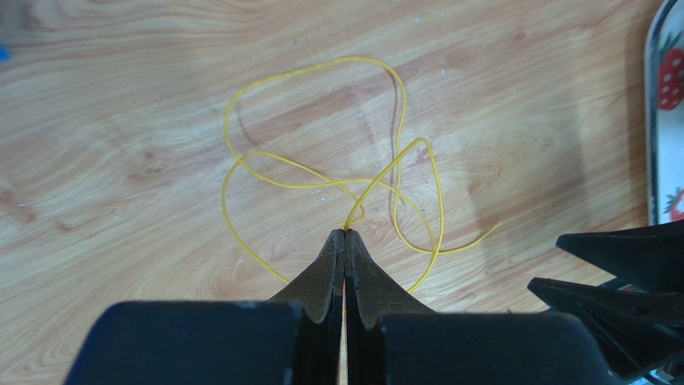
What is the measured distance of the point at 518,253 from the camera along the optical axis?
317 mm

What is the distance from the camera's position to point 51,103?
0.693ft

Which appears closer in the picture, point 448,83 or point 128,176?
point 128,176

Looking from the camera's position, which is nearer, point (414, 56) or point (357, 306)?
point (357, 306)

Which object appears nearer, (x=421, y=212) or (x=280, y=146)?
(x=280, y=146)

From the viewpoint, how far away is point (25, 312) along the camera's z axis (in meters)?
0.25

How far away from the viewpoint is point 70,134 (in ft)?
0.72

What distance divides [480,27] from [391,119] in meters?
0.09

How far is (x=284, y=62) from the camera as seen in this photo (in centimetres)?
22.9

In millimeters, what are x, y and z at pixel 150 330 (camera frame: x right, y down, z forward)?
(-18, 12, 31)

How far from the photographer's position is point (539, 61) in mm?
263

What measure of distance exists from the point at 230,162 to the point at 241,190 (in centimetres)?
2.2

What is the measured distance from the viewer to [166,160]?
0.769ft

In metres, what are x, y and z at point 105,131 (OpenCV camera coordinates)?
(-0.156, -0.041, 0.222)

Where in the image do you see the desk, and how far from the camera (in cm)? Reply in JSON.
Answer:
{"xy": [120, 160], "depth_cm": 22.9}

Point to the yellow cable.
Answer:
(354,58)

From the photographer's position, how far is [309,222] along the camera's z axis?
10.56 inches

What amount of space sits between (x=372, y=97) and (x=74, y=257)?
0.788ft

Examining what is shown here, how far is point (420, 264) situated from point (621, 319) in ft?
0.46
